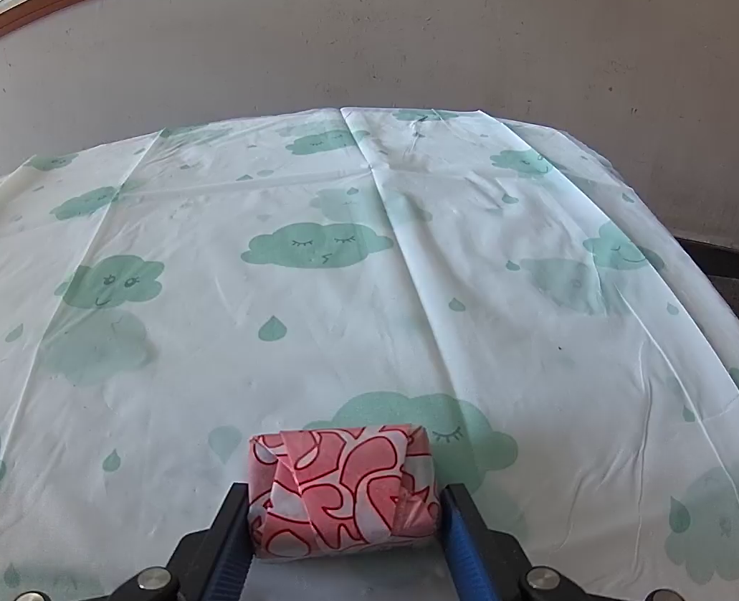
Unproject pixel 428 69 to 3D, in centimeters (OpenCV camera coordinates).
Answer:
(14.4, -56.1, 95.3)

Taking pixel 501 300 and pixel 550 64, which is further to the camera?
pixel 550 64

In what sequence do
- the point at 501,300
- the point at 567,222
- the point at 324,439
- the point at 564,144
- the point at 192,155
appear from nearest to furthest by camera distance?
the point at 324,439, the point at 501,300, the point at 567,222, the point at 192,155, the point at 564,144

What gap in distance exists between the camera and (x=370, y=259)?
21.2 centimetres

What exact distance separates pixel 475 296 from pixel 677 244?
0.623 feet

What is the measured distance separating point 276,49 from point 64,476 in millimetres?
1007

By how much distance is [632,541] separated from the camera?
4.27 inches

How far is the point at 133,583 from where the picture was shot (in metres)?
0.06

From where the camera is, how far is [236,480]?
0.12 m

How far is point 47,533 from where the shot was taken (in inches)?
3.93

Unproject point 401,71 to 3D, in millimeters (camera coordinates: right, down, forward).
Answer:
(80, -551, 951)

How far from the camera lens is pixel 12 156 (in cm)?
87.2

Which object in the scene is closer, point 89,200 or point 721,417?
point 721,417

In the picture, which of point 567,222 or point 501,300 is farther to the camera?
point 567,222

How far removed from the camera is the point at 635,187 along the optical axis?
1182 millimetres

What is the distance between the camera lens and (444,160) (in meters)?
0.31

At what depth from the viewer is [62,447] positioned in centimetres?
12.5

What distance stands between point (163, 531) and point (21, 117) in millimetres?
1245

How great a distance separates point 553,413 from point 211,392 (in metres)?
0.12

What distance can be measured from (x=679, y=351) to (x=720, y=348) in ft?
0.12

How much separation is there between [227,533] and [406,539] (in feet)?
0.14

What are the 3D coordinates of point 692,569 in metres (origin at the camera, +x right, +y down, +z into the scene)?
(0.113, 0.083, 0.098)

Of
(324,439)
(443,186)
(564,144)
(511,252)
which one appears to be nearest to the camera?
(324,439)
